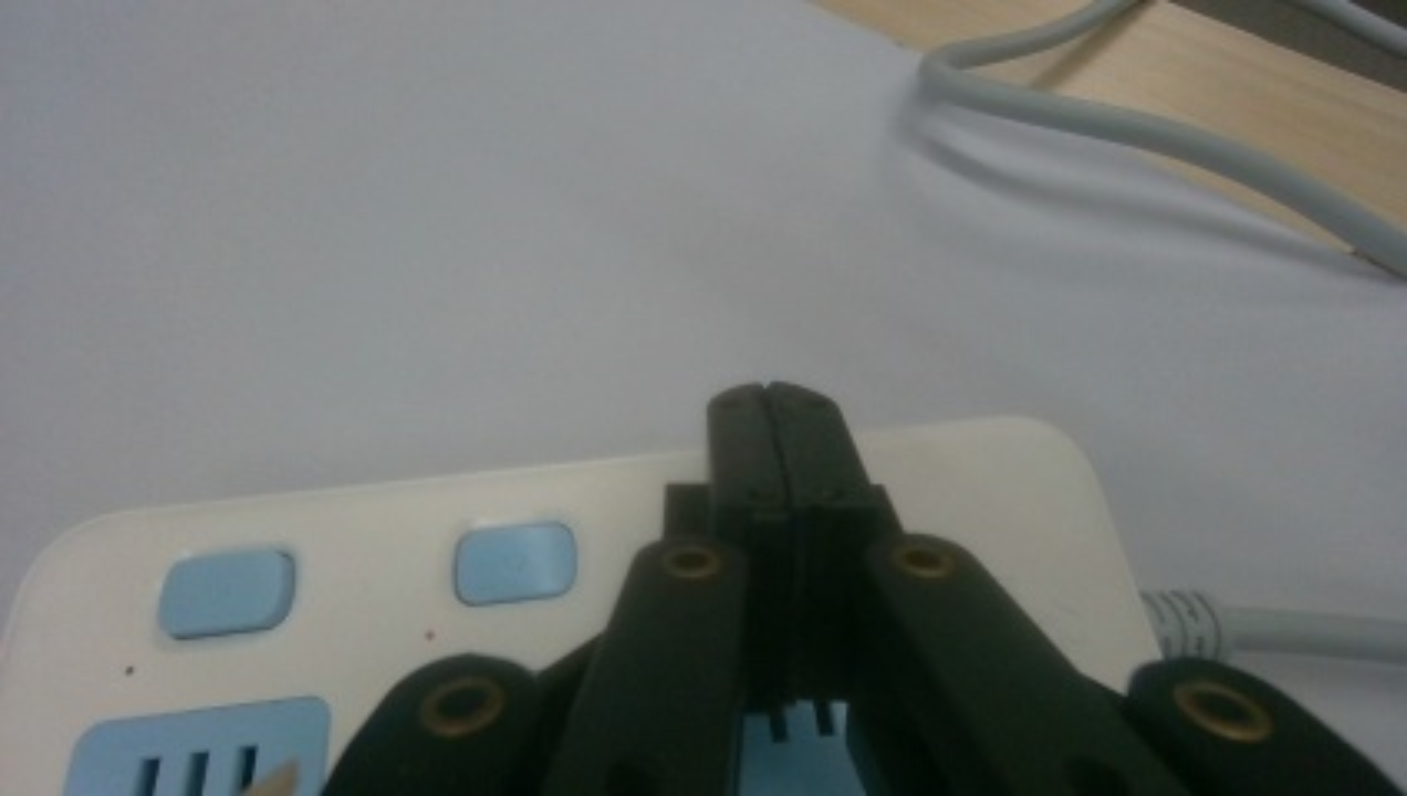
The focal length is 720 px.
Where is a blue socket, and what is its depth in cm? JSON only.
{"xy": [200, 747], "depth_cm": 9.8}
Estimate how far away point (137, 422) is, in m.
0.152
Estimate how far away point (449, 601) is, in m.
0.106
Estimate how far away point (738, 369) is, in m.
0.158
